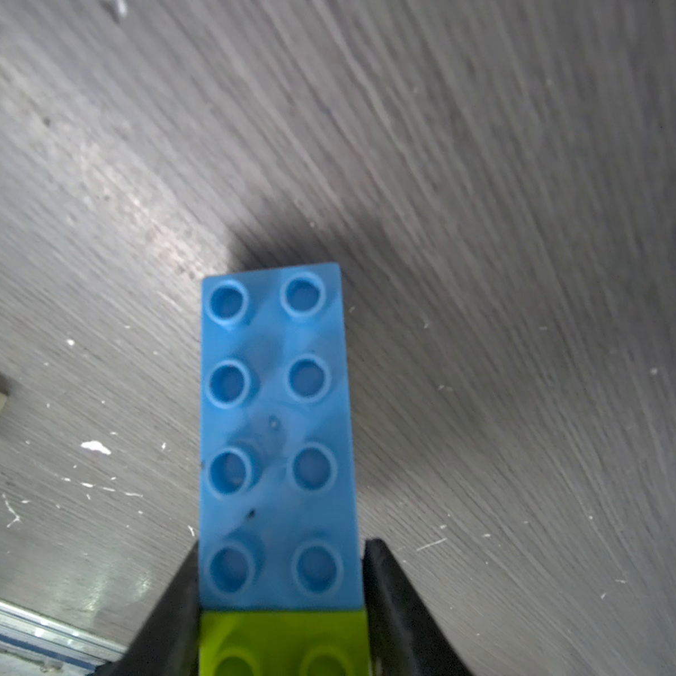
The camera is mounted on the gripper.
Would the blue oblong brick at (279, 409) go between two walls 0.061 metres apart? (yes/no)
yes
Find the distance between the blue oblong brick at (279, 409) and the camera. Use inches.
It's roughly 2.8 inches from the lens.
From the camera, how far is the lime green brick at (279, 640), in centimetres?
Estimated at 6.4 centimetres.
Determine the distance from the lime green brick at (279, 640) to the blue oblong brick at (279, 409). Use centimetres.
Best guess: 3.6 centimetres.
